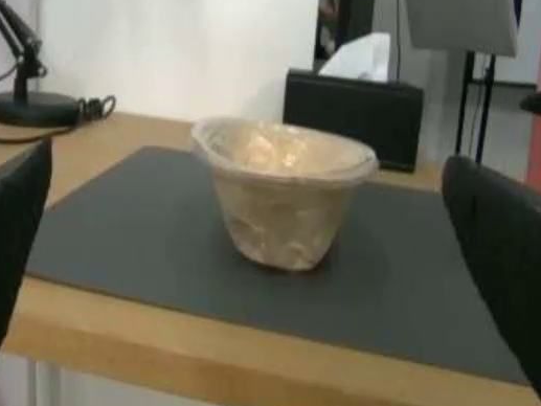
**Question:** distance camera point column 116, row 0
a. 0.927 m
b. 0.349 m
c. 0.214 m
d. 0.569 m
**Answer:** a. 0.927 m

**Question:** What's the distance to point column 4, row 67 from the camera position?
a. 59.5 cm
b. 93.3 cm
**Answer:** b. 93.3 cm

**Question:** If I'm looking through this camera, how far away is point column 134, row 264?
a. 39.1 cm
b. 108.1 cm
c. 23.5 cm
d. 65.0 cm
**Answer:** a. 39.1 cm

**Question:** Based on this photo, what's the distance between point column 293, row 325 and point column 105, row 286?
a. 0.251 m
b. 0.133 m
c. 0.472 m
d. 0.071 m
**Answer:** b. 0.133 m

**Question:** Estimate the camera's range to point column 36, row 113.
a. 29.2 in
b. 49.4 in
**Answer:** a. 29.2 in

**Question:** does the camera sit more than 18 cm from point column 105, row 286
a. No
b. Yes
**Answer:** b. Yes

